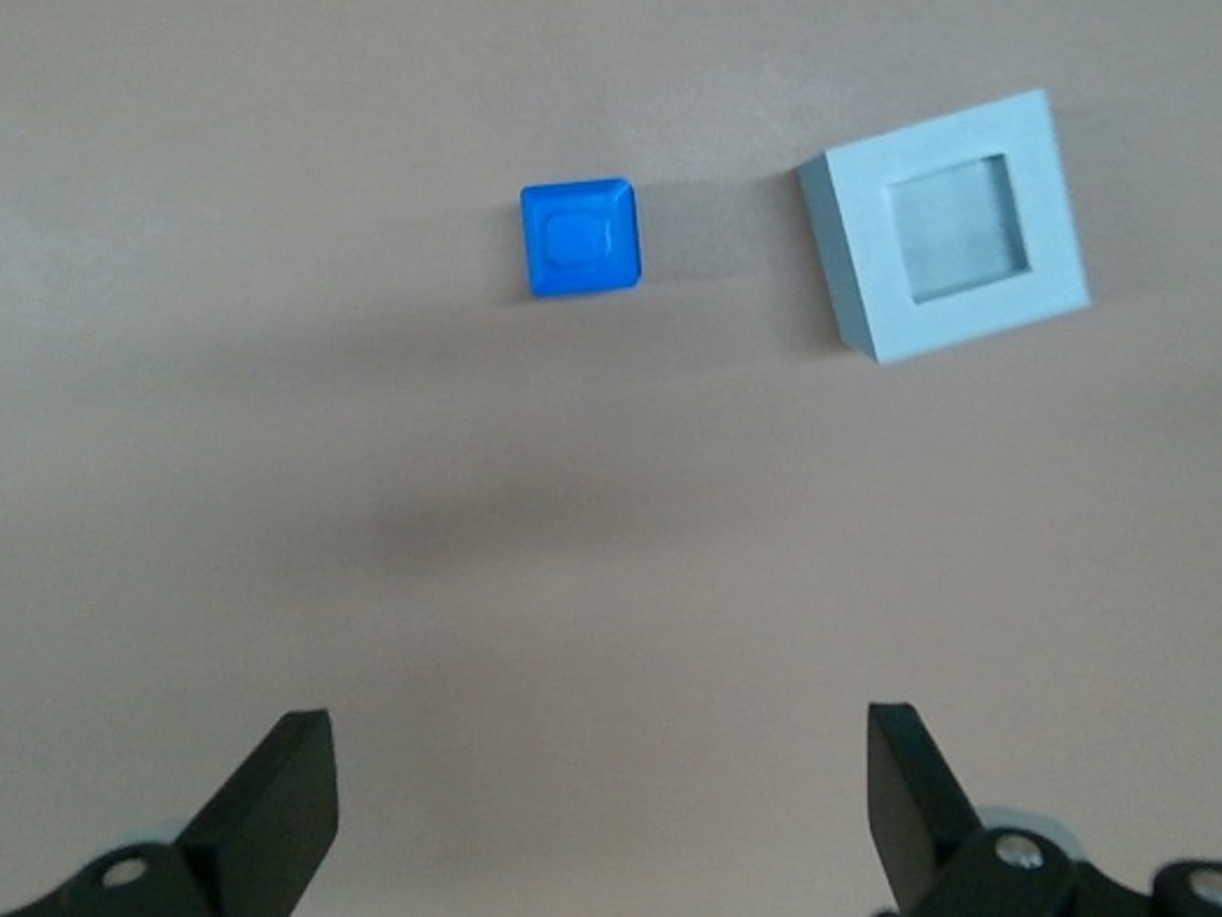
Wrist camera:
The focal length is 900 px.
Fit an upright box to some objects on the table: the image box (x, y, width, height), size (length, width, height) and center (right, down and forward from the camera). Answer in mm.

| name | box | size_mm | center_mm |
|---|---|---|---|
| light blue square block | [800, 91, 289, 271] | [96, 89, 78] | [139, -99, 384] |

